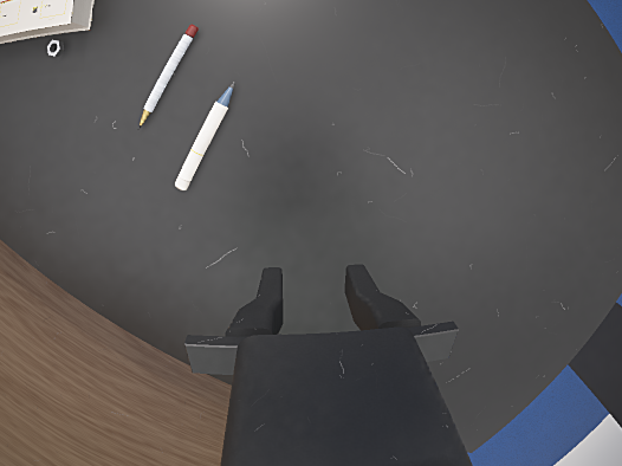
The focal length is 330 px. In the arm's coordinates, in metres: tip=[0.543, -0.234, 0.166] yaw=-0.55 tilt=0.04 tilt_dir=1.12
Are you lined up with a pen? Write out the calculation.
Pen: pixel (203, 140)
Where the gripper would land: (302, 217)
Offset right in the picture ≈ -0.070 m
Offset up in the picture ≈ 0.062 m
Picture right, in the arm's axes = (cos(yaw), sin(yaw)) = (cos(-0.55), sin(-0.55)) = (0.853, -0.523)
Picture up, in the arm's axes = (-sin(yaw), cos(yaw)) = (0.523, 0.853)
Move = offset right × picture right + offset up × picture up = -0.070 × (0.853, -0.523) + 0.062 × (0.523, 0.853) = (-0.027, 0.089) m
New position = tip + move = (0.543, -0.234) + (-0.027, 0.089) = (0.516, -0.145) m
Distance to move = √((-0.027)² + 0.089²) = 0.093 m
Lined up (within 0.02 m)? 0.093 ≥ 0.02, so no
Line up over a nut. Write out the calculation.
Nut: pixel (52, 46)
Where the gripper would land: (302, 217)
Offset right in the picture ≈ -0.202 m
Offset up in the picture ≈ 0.151 m
Picture right, in the arm's axes = (cos(yaw), sin(yaw)) = (cos(-0.55), sin(-0.55)) = (0.853, -0.523)
Picture up, in the arm's axes = (-sin(yaw), cos(yaw)) = (0.523, 0.853)
Move = offset right × picture right + offset up × picture up = -0.202 × (0.853, -0.523) + 0.151 × (0.523, 0.853) = (-0.093, 0.234) m
New position = tip + move = (0.543, -0.234) + (-0.093, 0.234) = (0.450, 0.000) m
Distance to move = √((-0.093)² + 0.234²) = 0.252 m
Already lined up (within 0.02 m)? 0.252 ≥ 0.02, so no
